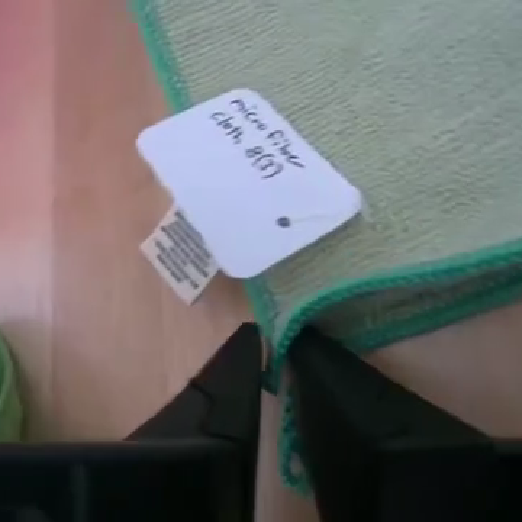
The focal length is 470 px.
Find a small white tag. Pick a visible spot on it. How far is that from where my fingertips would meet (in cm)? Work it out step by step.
Where the fingertips would meet: pixel (277, 347), depth ≈ 11.0 cm
Small white tag: pixel (261, 193), depth ≈ 10.6 cm
Ahead = object depth - fingertip depth = 10.6 - 11.0 = -0.4 cm
Right of the fingertips ≈ -0.4 cm
Down from the fingertips ≈ -3.5 cm
Straight-line distance = sqrt(ahead^2 + right^2 + down^2) = sqrt((-0.4)^2 + (-0.4)^2 + (-3.5)^2) = 3.5 cm
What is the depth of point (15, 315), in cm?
15.1
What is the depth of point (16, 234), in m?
0.158
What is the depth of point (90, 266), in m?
0.139
